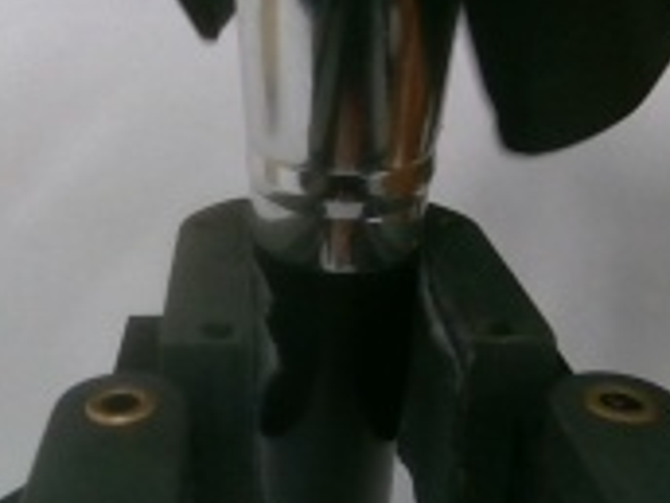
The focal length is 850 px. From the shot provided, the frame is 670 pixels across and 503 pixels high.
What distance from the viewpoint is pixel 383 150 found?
0.237 ft

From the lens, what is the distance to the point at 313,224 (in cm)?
7.6

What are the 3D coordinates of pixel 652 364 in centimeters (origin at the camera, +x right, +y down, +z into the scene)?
(8.6, 3.1, 24.5)

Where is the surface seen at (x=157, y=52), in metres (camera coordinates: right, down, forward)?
(-0.067, -0.075, 0.311)

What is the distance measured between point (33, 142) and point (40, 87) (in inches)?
1.28

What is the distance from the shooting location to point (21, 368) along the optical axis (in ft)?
0.630

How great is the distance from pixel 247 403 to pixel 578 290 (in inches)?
7.99

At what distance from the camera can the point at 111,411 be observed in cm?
6.7

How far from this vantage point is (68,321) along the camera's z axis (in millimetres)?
206

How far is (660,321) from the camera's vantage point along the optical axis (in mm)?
259

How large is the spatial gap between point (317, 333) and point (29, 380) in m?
0.129

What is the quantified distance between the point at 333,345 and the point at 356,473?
1.7 centimetres

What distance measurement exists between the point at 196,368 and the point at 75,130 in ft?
0.687

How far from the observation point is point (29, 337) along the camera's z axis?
0.199 meters

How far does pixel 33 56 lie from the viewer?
0.953ft

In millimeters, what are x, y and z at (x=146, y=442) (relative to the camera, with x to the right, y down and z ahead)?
(-15, 15, 64)

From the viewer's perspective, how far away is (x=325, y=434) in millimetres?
90
